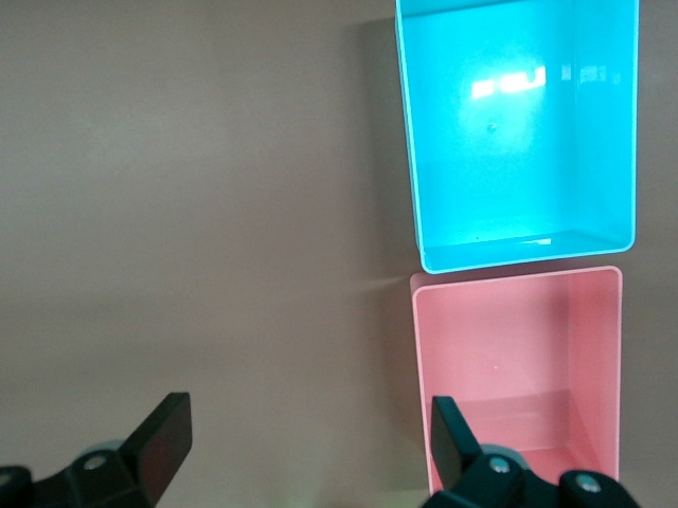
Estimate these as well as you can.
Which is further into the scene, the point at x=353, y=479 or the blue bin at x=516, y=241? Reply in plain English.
Seen from the camera, of the point at x=353, y=479 and the blue bin at x=516, y=241 the further one is the point at x=353, y=479.
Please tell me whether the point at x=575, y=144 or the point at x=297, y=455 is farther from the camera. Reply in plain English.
Given the point at x=575, y=144 and the point at x=297, y=455, the farther one from the lens is the point at x=297, y=455.
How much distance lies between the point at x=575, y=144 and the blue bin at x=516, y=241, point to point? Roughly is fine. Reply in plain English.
The distance from the point at x=575, y=144 to the blue bin at x=516, y=241 is 15 centimetres.
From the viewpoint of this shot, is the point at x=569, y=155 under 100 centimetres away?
yes
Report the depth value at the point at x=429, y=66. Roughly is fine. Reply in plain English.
From the lens, the point at x=429, y=66 is about 52 centimetres away.
